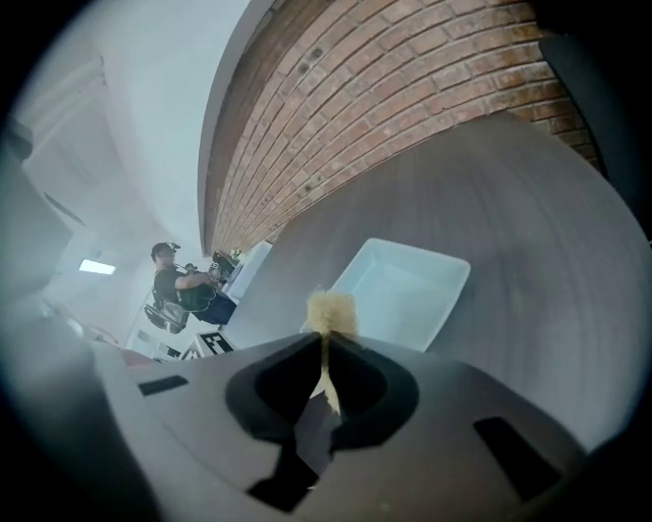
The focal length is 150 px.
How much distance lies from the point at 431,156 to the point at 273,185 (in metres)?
0.77

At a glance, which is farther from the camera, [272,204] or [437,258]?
[272,204]

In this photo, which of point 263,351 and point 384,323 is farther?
point 384,323

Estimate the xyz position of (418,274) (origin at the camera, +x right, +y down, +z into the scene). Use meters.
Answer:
(0.127, 0.024, 0.190)

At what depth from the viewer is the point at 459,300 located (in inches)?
5.45

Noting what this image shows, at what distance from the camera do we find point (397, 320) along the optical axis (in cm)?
17.6

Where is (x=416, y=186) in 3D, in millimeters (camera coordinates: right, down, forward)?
(208, -161, 302)

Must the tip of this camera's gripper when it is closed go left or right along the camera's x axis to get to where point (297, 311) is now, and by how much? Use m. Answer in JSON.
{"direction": "left", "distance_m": 0.054}

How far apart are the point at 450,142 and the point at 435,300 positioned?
0.43 m

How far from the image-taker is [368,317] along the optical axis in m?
0.21

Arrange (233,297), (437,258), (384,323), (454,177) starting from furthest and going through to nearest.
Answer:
(233,297)
(454,177)
(384,323)
(437,258)

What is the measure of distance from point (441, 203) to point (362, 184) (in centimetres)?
34.0

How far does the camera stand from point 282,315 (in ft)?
1.25

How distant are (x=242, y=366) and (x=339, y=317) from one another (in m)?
0.07

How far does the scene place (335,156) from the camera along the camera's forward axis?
56.3cm

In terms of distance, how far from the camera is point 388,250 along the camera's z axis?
0.724ft

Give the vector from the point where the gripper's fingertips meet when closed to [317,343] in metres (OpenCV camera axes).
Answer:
(0.002, 0.007, -0.008)

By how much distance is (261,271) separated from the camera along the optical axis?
0.78 m

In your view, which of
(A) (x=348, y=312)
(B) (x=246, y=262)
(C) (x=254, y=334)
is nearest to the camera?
(A) (x=348, y=312)

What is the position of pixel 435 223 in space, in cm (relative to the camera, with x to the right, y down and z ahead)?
(18.2, -5.4, 21.7)

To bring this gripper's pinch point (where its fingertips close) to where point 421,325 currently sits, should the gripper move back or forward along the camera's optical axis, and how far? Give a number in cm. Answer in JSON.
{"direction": "forward", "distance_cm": 4.7}

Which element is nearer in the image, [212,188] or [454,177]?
[454,177]

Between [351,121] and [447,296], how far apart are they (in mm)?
587

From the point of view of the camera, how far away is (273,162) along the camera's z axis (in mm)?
683

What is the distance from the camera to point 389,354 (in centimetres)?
7.0

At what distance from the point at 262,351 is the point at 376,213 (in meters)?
0.36

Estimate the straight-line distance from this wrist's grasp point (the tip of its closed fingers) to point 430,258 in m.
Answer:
0.15
